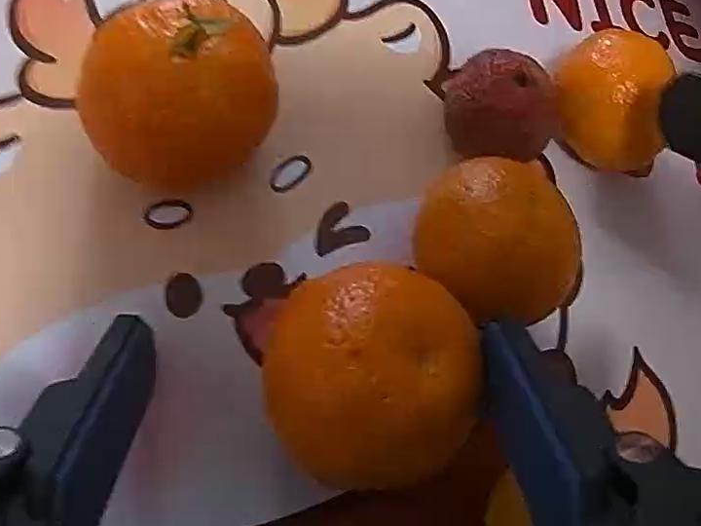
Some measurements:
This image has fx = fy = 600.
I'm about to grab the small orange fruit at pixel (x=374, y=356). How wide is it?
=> 4.1 centimeters
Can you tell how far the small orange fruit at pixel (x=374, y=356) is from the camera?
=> 10.1 centimeters
